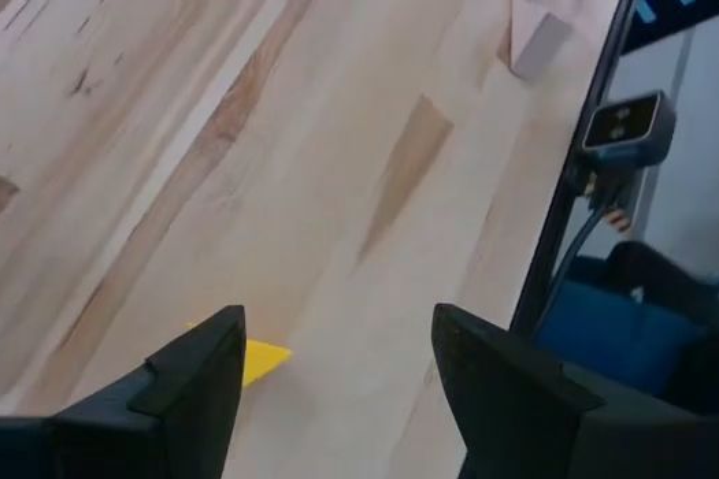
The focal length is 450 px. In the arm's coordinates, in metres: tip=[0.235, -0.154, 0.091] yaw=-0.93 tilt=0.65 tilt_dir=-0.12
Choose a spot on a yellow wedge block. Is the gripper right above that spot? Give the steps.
Yellow wedge block: at (266, 356)
Spot straight below the gripper: (220, 314)
Gap right in the image ≈ 0.010 m
Gap up in the image ≈ -0.016 m
Image right, in the arm's axes = (cos(yaw), sin(yaw)) = (cos(-0.93), sin(-0.93)) = (0.598, -0.802)
Image up, in the arm's axes = (-sin(yaw), cos(yaw)) = (0.802, 0.598)
Move = gap right * image right + gap up * image up = 0.010 * (0.598, -0.802) + (-0.016) * (0.802, 0.598) = (-0.007, -0.018) m
Goal = tip + move = (0.235, -0.154) + (-0.007, -0.018) = (0.228, -0.172) m
Length of the move = sqrt((-0.007)^2 + (-0.018)^2) = 0.019 m
Lined up (within 0.02 m)? 0.019 < 0.02, so yes
